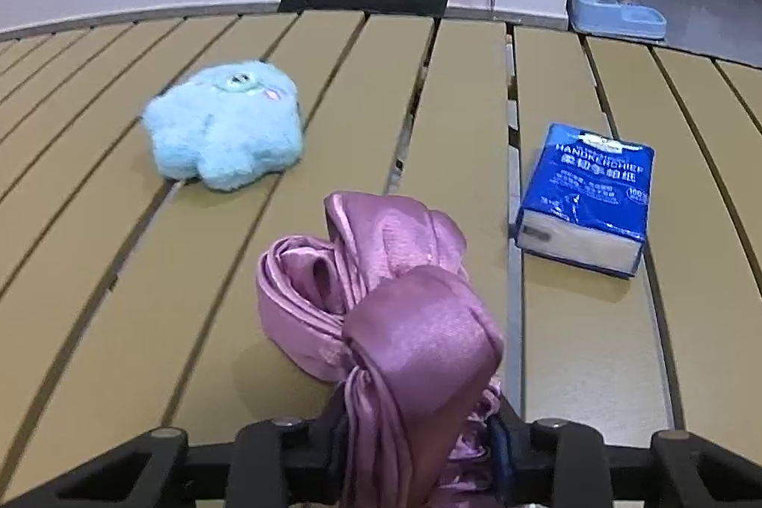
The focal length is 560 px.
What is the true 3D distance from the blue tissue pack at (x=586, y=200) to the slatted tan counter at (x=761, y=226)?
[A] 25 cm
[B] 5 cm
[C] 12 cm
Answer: C
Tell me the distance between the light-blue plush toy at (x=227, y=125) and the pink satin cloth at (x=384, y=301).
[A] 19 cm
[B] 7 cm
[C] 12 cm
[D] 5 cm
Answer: A
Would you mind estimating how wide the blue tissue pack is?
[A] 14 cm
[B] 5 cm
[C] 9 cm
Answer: B
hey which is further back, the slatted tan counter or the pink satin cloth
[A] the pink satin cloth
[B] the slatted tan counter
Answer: B
